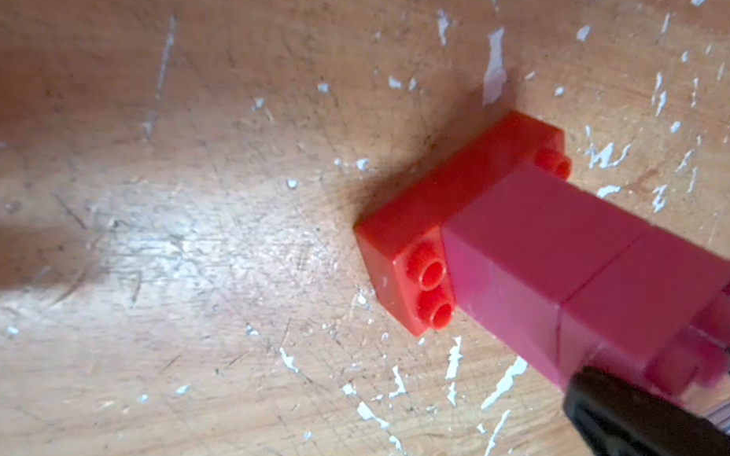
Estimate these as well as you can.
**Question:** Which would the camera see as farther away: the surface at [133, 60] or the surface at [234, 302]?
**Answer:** The surface at [234, 302]

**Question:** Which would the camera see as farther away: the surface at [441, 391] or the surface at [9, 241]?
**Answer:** The surface at [441, 391]

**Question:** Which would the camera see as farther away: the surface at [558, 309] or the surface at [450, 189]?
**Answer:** The surface at [450, 189]

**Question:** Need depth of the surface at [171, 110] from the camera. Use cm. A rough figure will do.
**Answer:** 11 cm

